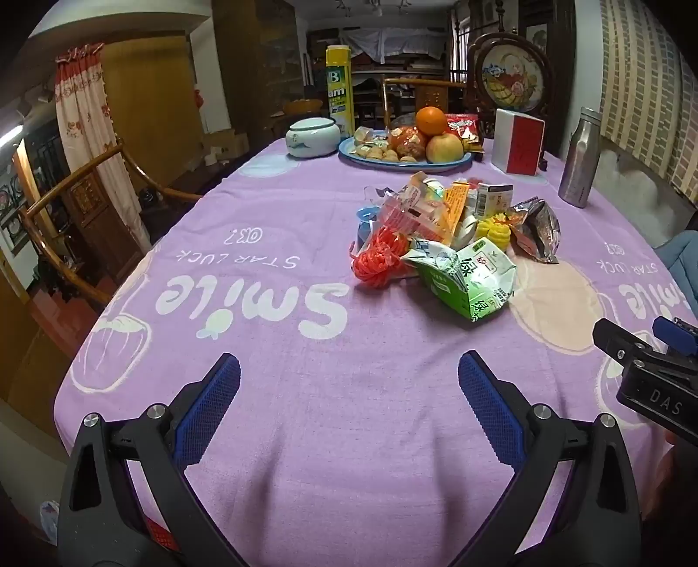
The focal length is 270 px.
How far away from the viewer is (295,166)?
0.56 metres

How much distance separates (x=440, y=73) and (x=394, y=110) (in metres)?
1.42

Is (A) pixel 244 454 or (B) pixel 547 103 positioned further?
(B) pixel 547 103

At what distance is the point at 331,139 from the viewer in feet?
1.92

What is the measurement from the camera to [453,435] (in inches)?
6.09

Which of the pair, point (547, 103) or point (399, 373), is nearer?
point (399, 373)

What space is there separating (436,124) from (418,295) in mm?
425

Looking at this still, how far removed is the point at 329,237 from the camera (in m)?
0.34

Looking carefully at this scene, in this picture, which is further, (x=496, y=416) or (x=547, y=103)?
(x=547, y=103)

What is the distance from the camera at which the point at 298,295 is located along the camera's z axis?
0.873ft

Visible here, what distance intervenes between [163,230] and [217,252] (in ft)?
5.38

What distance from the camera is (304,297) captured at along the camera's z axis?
0.26m

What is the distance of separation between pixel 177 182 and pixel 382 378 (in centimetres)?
223.1

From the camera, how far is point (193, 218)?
408 millimetres

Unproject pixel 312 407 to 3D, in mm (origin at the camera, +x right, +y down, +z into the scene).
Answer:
(-28, 95, 181)

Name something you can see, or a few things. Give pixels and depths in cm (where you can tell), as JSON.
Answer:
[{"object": "steel bottle", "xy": [580, 162]}, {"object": "yellow carton", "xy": [340, 87], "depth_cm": 55.7}, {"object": "white lidded jar", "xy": [312, 138], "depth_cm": 56.2}, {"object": "red-and-white box", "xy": [519, 142], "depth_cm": 44.5}, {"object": "crushed green tea carton", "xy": [469, 279]}, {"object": "silver foil bag", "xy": [535, 227], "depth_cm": 29.0}]

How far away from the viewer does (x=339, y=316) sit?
0.24 metres

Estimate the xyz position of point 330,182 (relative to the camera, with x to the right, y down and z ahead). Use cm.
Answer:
(-3.6, -17.9, 47.5)
